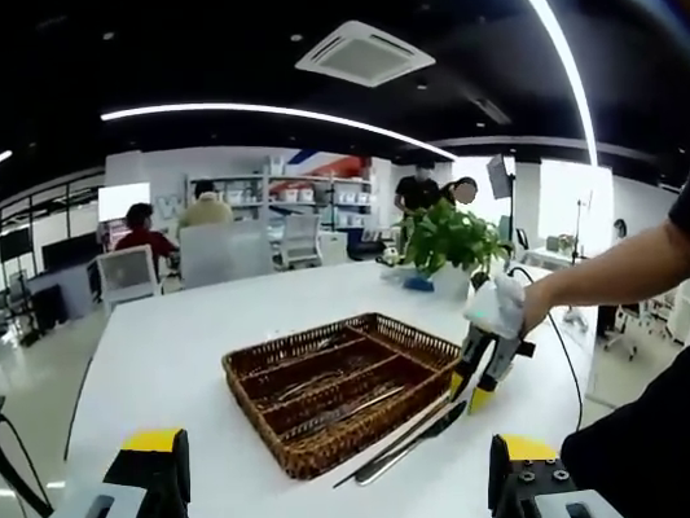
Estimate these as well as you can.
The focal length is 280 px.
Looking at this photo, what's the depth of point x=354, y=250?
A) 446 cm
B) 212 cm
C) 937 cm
B
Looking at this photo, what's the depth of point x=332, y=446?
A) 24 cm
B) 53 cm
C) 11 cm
A
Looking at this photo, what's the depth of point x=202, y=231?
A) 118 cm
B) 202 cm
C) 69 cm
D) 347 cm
A
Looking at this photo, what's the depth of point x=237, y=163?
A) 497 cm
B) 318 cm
A
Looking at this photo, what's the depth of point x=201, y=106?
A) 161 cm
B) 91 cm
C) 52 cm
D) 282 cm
D
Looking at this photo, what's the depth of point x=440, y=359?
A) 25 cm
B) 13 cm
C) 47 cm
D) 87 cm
C
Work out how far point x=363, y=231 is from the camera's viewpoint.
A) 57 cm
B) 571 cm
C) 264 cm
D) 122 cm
B
